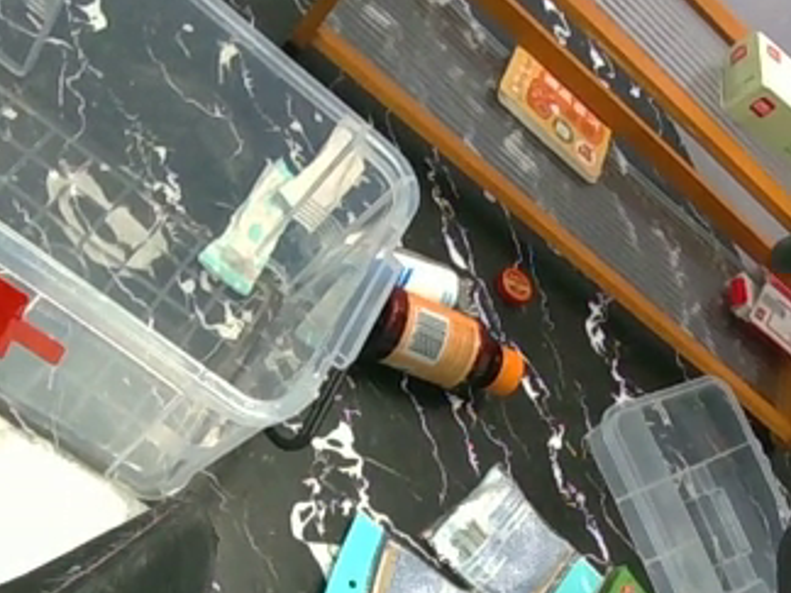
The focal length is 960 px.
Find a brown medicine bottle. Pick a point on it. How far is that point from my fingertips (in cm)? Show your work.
Where the fingertips would meet: pixel (488, 519), depth ≈ 14.9 cm
Brown medicine bottle: pixel (423, 340), depth ≈ 52.8 cm
Ahead = object depth - fingertip depth = 52.8 - 14.9 = 37.9 cm
Right of the fingertips ≈ -4.0 cm
Down from the fingertips ≈ -5.0 cm
Straight-line distance = √(ahead² + right² + down²) = √(37.9² + (-4.0)² + (-5.0)²) = 38.4 cm
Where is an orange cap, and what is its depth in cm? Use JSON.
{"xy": [513, 367], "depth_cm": 57.2}
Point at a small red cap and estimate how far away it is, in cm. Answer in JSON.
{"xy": [513, 286], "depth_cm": 64.6}
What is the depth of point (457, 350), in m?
0.540
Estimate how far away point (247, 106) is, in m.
0.438
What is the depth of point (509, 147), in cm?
71.0
